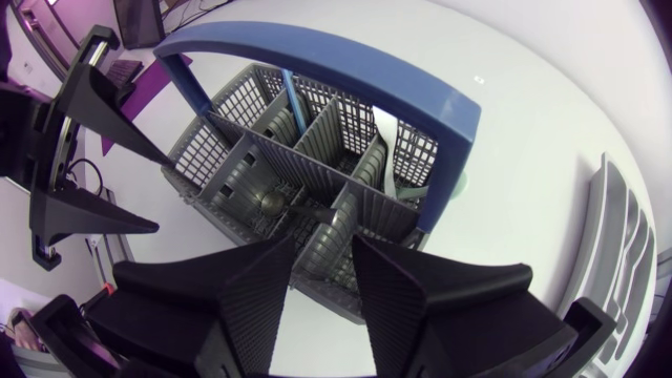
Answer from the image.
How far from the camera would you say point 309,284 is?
5.3 inches
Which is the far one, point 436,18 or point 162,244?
point 436,18
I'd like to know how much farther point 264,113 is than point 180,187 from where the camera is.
1.3 inches
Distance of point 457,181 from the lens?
3.0 inches
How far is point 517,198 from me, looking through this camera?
9.3 inches
